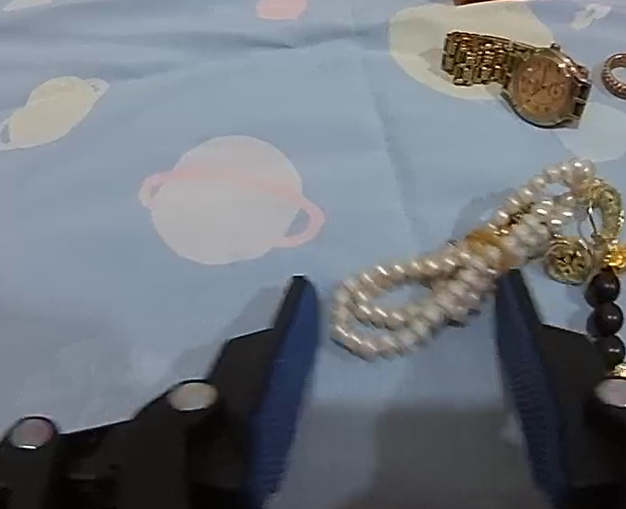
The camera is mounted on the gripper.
Input: The spot at (571,159) is how far from the spot at (194,243)?
A. 10.4 centimeters
B. 15.3 centimeters
Output: A
Input: Judging by depth only, is the spot at (257,109) nearer to the viewer than the spot at (571,159)?
A. No
B. Yes
Output: A
Input: I'm checking: the spot at (379,319) further than 29 centimeters from the camera?
A. No
B. Yes
Output: A
Input: Going by depth from the camera, is the spot at (513,90) the nearer one relative to the spot at (101,103)?
A. Yes
B. No
Output: A
Input: Report the depth value at the spot at (524,380).
A. 9.9 centimeters
B. 14.8 centimeters
C. 22.1 centimeters
Output: A
Input: Can you tell how far the spot at (194,243) is from the camera?
A. 14.6 centimeters
B. 30.9 centimeters
Output: A
